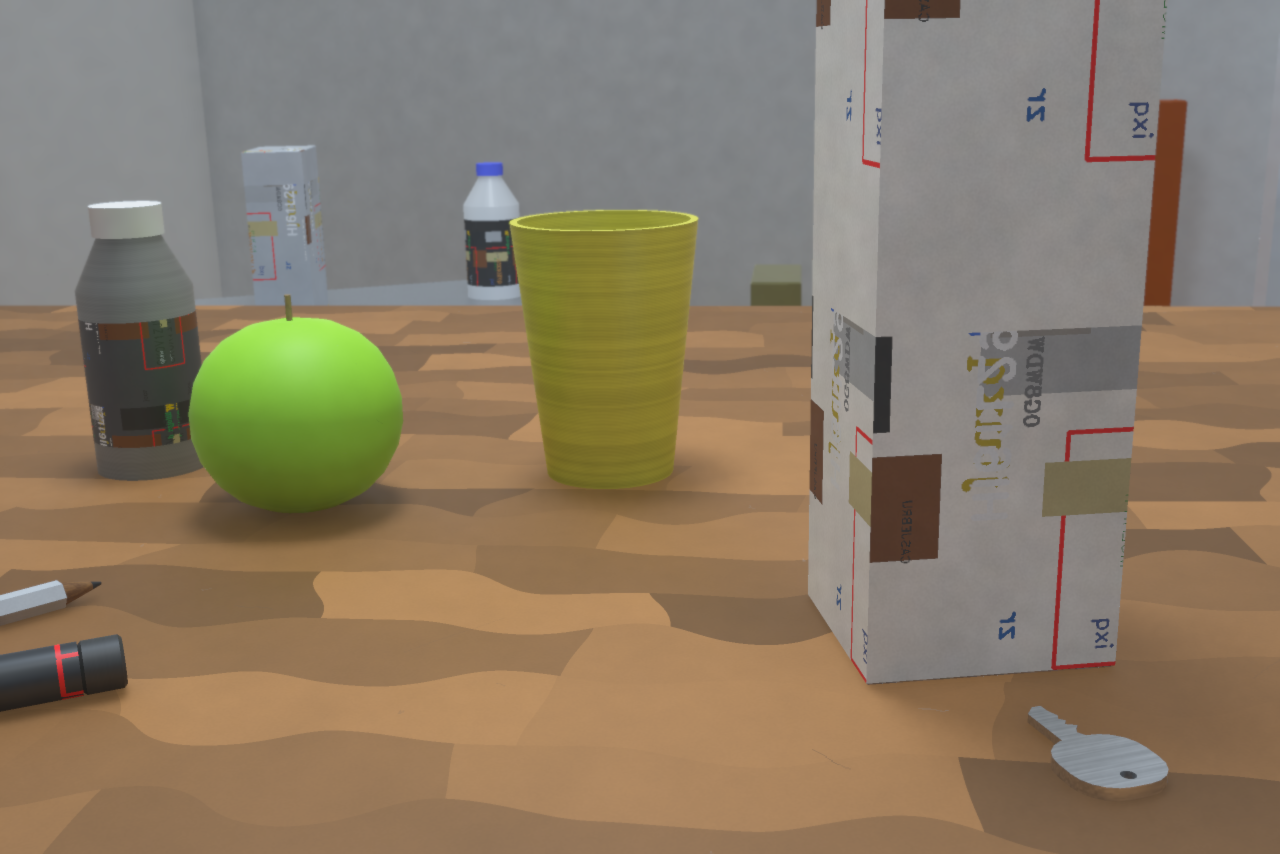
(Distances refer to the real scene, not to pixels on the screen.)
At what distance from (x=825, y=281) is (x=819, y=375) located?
31mm

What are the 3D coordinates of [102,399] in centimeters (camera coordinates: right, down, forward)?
(-23.3, -1.2, 58.6)

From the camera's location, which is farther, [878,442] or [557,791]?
[878,442]

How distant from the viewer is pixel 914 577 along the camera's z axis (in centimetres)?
37.8

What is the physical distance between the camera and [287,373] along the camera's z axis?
19.95 inches

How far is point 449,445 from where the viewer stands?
2.095 feet

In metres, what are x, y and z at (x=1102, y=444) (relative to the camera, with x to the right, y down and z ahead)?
(0.128, 0.005, 0.375)

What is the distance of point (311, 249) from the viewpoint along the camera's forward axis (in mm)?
1378

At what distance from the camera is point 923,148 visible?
0.347 metres

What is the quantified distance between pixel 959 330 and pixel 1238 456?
299 millimetres

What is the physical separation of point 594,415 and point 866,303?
8.24 inches

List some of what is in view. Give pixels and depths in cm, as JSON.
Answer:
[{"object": "bottle", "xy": [137, 345], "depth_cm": 57.8}]

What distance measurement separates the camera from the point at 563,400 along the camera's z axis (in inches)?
22.04

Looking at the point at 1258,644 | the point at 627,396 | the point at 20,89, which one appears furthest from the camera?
the point at 20,89

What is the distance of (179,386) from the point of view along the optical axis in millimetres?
592

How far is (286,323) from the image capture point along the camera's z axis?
529mm

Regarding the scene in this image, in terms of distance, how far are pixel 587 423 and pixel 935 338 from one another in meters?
0.223

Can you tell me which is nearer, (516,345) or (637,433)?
(637,433)
